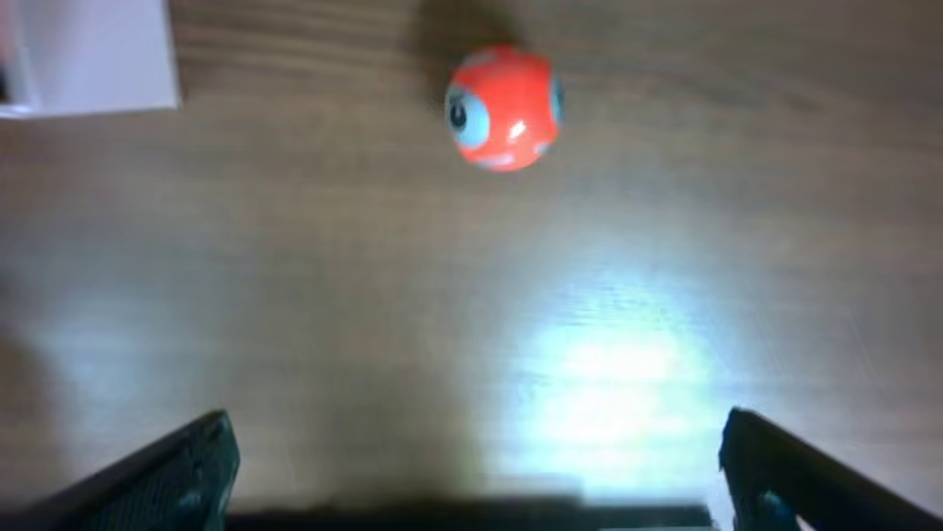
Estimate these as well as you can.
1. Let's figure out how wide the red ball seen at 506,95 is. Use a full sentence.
The red ball seen at 506,95 is roughly 0.057 metres across.
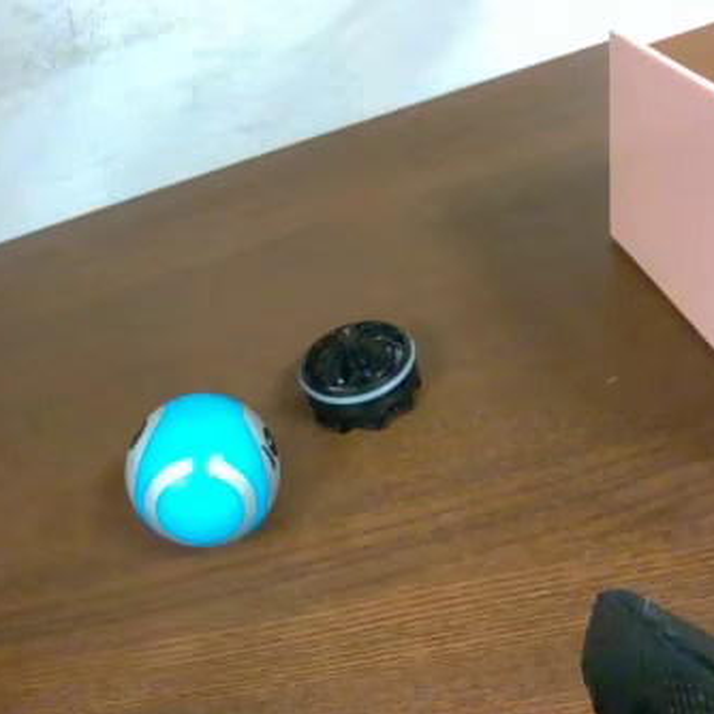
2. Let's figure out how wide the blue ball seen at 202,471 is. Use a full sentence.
The blue ball seen at 202,471 is roughly 0.057 metres across.
